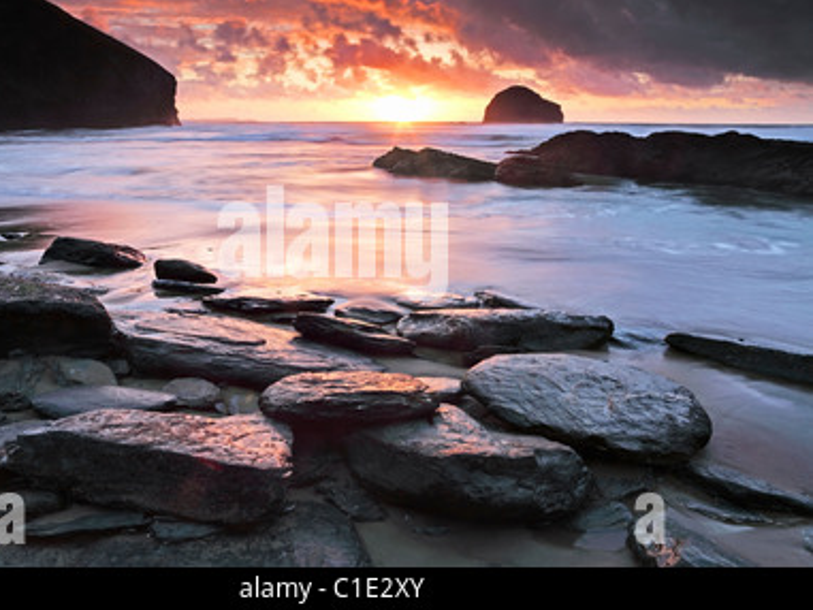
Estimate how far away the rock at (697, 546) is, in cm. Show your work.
Endpoints: (638, 562), (752, 564)
True size ≈ 34.1 cm
Size in pixels = √((752 - 638)² + (564 - 562)²) = 114 px
Focal length ≈ 600 px
Depth = focal length × true size / size in pixels = 600 × 34.1 / 114 = 179.5 cm
